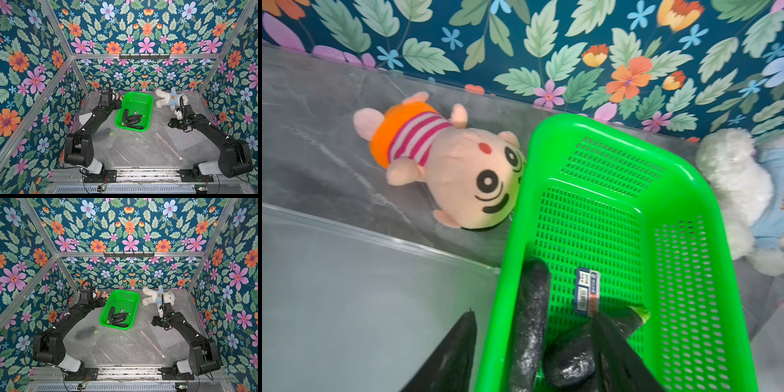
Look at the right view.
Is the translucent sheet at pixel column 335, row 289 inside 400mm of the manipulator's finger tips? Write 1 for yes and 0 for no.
1
